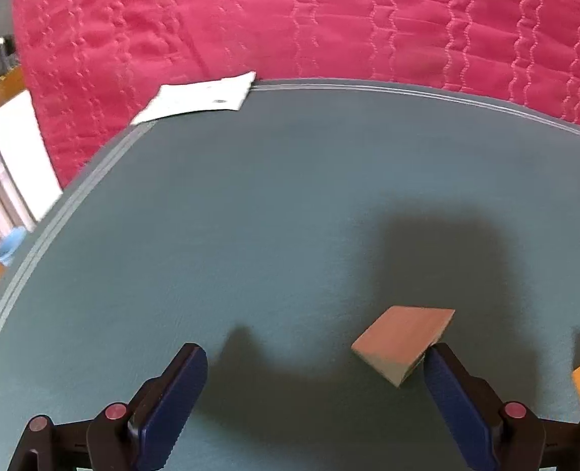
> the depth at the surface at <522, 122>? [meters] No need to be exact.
roughly 0.28 meters
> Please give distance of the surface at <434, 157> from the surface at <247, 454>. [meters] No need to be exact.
roughly 0.24 meters
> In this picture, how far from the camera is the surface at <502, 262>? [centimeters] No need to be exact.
roughly 15 centimeters
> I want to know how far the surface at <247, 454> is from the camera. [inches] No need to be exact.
roughly 4 inches
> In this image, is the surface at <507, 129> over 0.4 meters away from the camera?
nope
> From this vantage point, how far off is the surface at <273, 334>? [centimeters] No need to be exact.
roughly 14 centimeters
